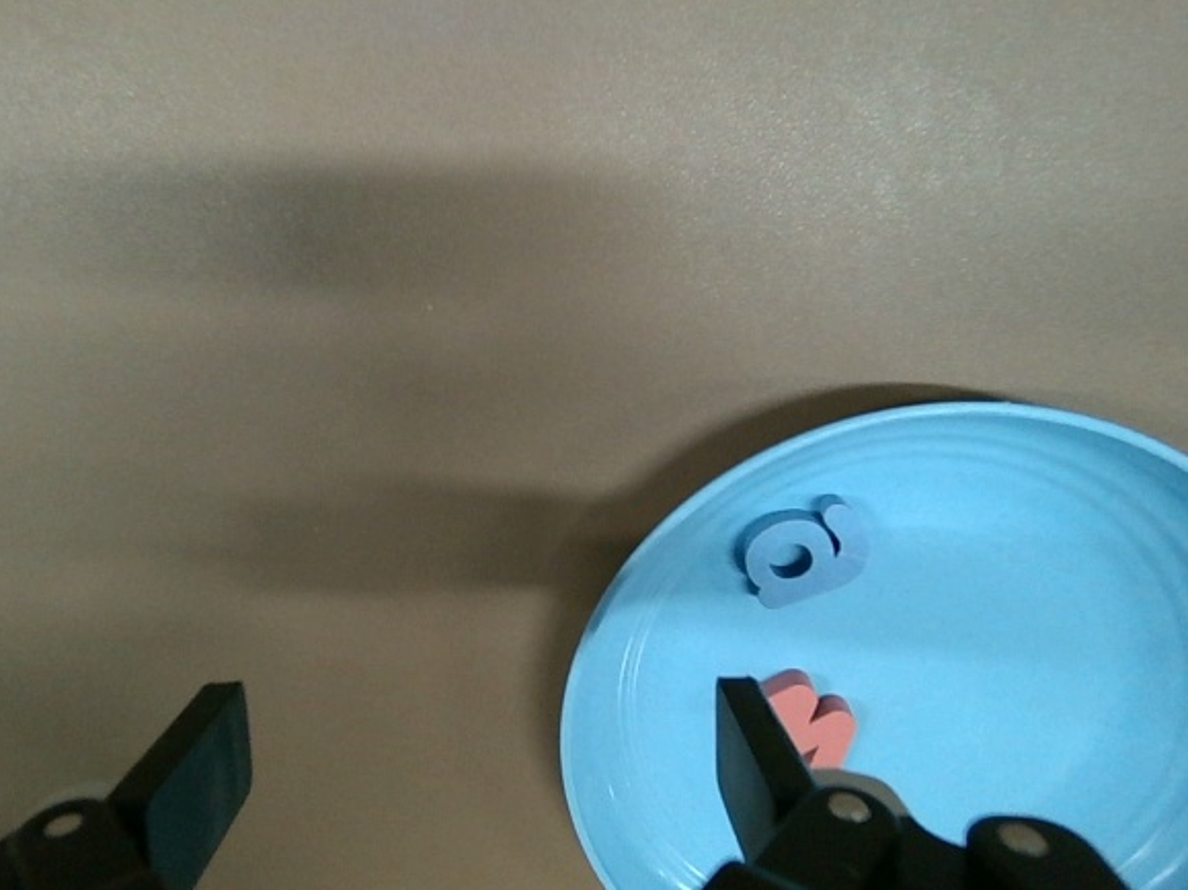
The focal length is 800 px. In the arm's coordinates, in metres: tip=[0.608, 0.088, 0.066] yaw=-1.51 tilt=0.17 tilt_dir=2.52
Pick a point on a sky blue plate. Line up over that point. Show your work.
Sky blue plate: pixel (1004, 644)
Going straight down, the gripper lands at: (522, 549)
Offset right in the picture ≈ 0.135 m
Offset up in the picture ≈ -0.023 m
Picture right, in the arm's axes = (cos(yaw), sin(yaw)) = (cos(-1.51), sin(-1.51)) = (0.061, -0.998)
Picture up, in the arm's axes = (-sin(yaw), cos(yaw)) = (0.998, 0.061)
Move = offset right * picture right + offset up * picture up = 0.135 * (0.061, -0.998) + (-0.023) * (0.998, 0.061) = (-0.015, -0.136) m
New position = tip + move = (0.608, 0.088) + (-0.015, -0.136) = (0.593, -0.048) m
Length of the move = sqrt((-0.015)^2 + (-0.136)^2) = 0.137 m
Lined up before the move (within 0.02 m)? 0.137 >= 0.02, so no
